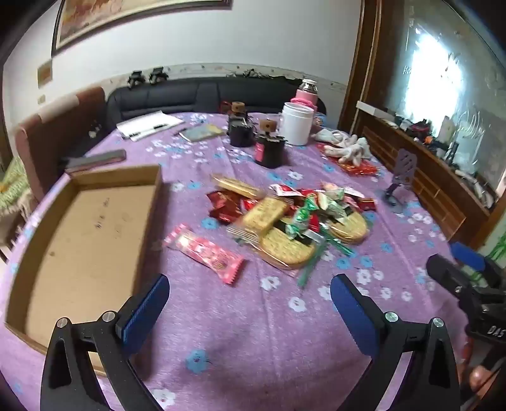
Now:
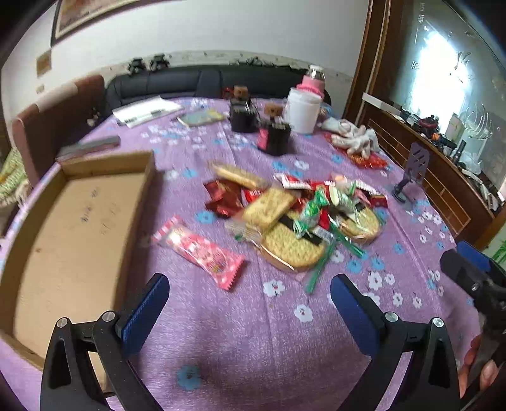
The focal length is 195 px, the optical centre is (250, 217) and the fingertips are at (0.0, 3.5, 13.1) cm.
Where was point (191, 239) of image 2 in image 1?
[198, 242]
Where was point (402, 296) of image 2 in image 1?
[390, 290]
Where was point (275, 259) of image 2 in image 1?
[271, 258]
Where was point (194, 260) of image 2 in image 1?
[201, 259]
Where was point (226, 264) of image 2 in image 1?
[229, 262]
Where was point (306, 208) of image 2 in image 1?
[297, 213]
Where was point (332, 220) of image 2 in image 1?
[322, 223]
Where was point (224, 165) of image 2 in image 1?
[224, 177]
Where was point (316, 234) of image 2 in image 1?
[307, 235]
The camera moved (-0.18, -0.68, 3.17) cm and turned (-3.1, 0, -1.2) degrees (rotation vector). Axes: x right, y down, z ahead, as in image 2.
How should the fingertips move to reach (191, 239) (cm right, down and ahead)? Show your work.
In image 1: (198, 242)
Lens distortion: small
Corrected for the turn = (198, 242) rotated by (3.1, 0, 1.2) degrees = (198, 230)
Shift in y = 230 - 239 = -9 px, too small to triangulate
Depth by eye ≈ 18.4 cm
Right of the camera = (x - centre x) * depth / focal length = (191 - 250) * 18.4 / 195 = -5.6 cm
Down from the camera = (y - centre y) * depth / focal length = (239 - 217) * 18.4 / 195 = 2.1 cm
From the fingertips = (right, down, depth) - fingertips = (-5.6, 2.1, 18.4) - (0.0, 3.5, 13.1) = (-5.6, -1.4, 5.3) cm
Between the fingers? no
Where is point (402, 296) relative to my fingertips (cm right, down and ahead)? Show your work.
In image 1: (390, 290)
Lens distortion: too large to triangulate
Depth by eye ≈ 17.6 cm
Right of the camera ≈ 19.4 cm
Down from the camera ≈ 10.0 cm
From the fingertips = (right, down, depth) - fingertips = (19.4, 10.0, 17.6) - (0.0, 3.5, 13.1) = (19.4, 6.5, 4.5) cm
Between the fingers? no
